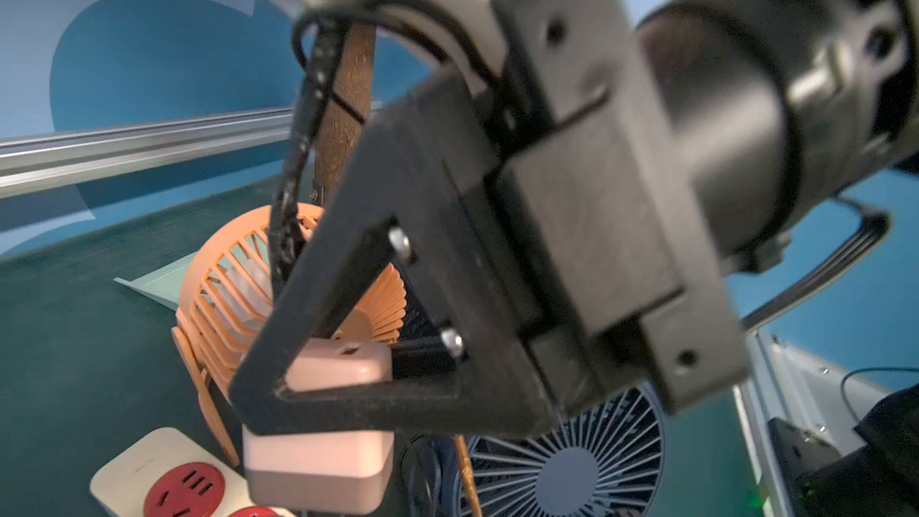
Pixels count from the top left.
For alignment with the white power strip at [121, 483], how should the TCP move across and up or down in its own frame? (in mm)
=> 181 mm left and 78 mm down.
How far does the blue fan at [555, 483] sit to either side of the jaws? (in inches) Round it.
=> 2 in right.
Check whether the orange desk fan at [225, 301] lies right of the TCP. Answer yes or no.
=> No.
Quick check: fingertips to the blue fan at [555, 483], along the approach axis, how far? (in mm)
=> 64 mm.
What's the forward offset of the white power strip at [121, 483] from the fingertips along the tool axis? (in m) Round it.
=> 0.07 m.
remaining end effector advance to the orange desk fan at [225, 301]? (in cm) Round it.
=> 10 cm.
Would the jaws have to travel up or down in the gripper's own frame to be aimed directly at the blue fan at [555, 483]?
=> Down.
